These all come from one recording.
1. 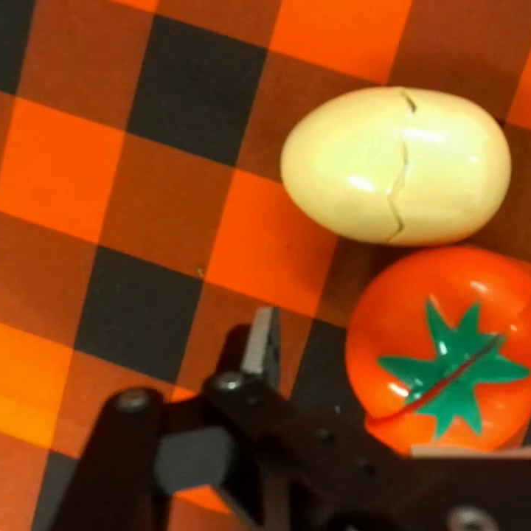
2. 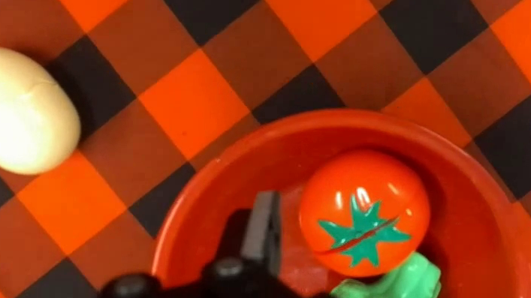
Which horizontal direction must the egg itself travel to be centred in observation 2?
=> right
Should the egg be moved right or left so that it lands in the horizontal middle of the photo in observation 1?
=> left
